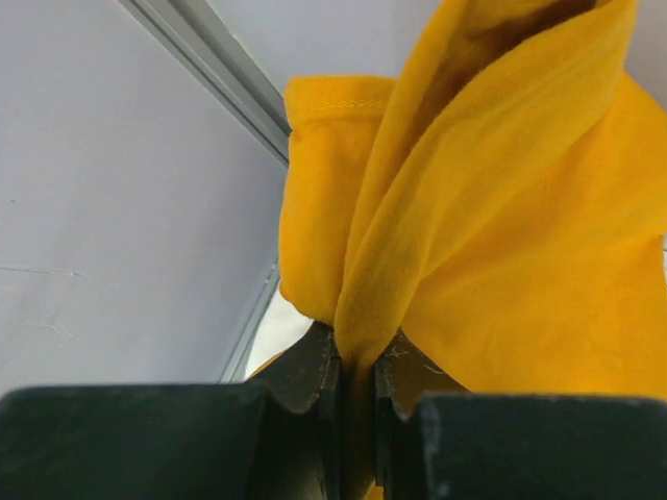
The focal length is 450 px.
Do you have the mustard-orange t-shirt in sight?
yep
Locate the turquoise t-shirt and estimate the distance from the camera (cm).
not visible
